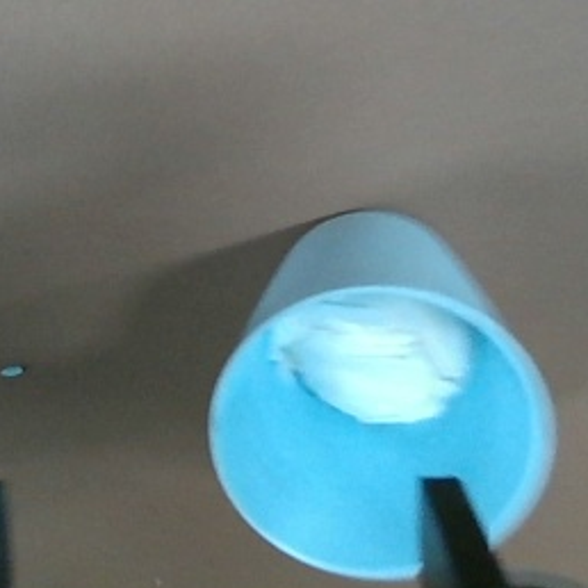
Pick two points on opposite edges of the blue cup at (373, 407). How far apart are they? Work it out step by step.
True size ≈ 7.5 cm
Edge pixels: (234, 505), (499, 319)
Size in the image = √((499 - 234)² + (505 - 319)²) = 324 px
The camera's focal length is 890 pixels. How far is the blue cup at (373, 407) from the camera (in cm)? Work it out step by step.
Depth = focal length × true size / size in the image = 890 × 7.5 / 324 = 20.6 cm
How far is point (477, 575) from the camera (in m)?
0.119
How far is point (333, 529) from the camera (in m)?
0.210
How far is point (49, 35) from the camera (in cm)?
27.1
